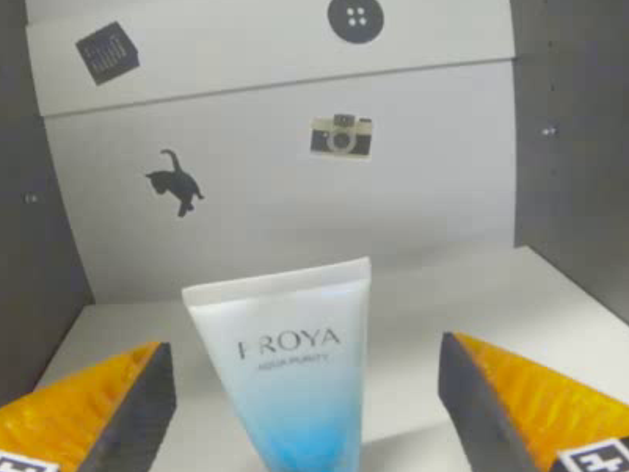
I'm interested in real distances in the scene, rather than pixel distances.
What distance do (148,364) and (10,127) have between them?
22.5 cm

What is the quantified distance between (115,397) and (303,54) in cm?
28.1

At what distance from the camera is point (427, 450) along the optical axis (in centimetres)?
21.0

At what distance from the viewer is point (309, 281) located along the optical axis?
13.1 centimetres

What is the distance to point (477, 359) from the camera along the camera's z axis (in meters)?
0.13

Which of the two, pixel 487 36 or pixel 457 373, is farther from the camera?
pixel 487 36

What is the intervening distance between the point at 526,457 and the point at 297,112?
0.966 feet

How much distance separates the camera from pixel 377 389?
10.17 inches

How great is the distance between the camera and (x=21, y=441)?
8.9 cm

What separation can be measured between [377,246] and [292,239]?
64mm

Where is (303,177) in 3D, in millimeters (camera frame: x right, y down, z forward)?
(-8, -46, 356)

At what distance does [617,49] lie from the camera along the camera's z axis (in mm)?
219

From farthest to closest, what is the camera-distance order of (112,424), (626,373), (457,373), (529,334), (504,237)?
(504,237) → (529,334) → (626,373) → (457,373) → (112,424)

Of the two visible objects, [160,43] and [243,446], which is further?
[160,43]

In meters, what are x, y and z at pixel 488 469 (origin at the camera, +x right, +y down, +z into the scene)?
(0.040, 0.065, 0.105)

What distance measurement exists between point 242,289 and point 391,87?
0.843 feet

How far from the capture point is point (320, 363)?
14.0 cm

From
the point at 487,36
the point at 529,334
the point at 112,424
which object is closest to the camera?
the point at 112,424

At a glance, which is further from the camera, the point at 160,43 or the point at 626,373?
the point at 160,43

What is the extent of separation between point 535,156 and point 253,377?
0.29 m

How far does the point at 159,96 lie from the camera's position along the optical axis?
321mm

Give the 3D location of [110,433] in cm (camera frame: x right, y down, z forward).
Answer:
(-4.3, 5.1, 9.9)

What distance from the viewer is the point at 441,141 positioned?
35.8 centimetres
